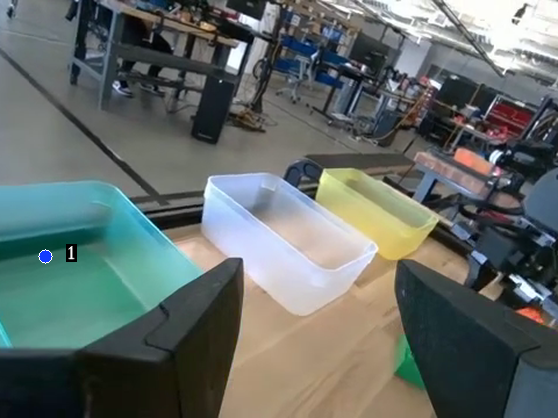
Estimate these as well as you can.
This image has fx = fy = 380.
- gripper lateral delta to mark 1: 223 millimeters left
